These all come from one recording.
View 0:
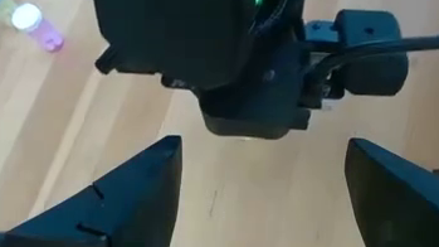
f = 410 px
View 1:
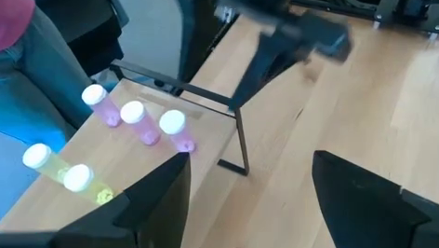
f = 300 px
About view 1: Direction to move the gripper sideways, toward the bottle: left.
